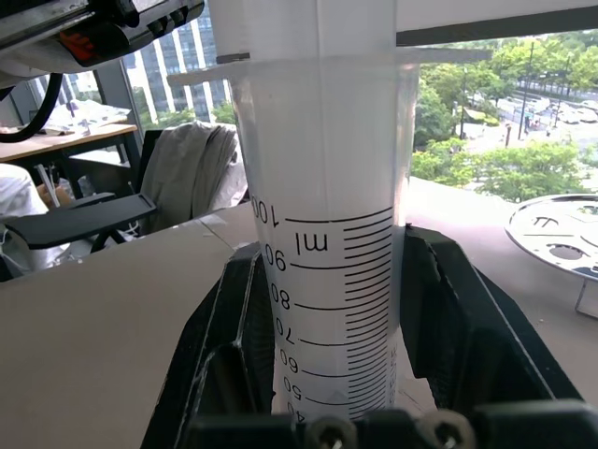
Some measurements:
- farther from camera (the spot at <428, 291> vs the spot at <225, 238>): The spot at <225, 238>.
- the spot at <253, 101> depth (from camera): 3 inches.
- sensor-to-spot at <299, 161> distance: 3 inches.
